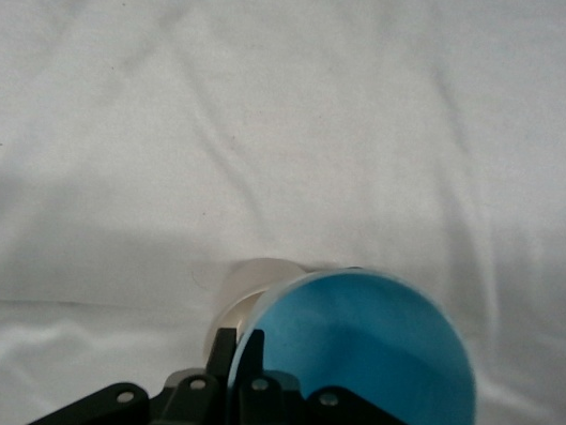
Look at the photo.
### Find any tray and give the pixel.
No tray in view, so I can't say.

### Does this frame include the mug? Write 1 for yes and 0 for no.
1

